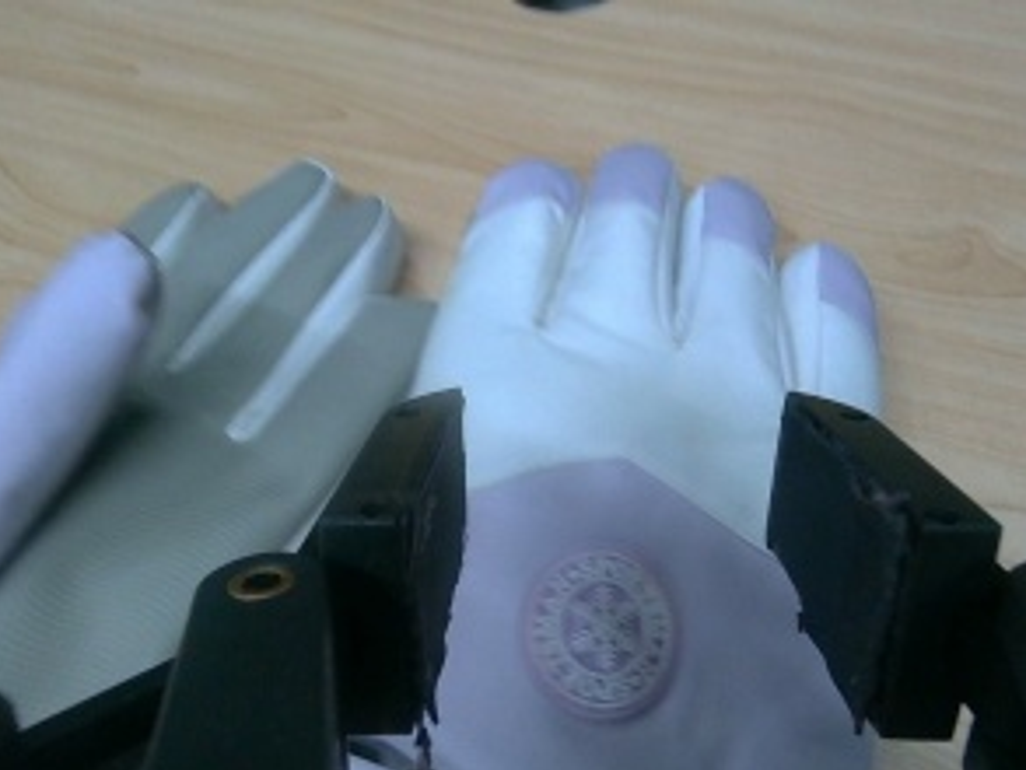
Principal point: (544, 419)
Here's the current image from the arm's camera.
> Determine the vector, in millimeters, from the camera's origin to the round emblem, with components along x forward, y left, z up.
[136, -10, -36]
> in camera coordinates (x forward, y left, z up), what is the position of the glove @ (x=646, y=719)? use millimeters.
[132, -18, -52]
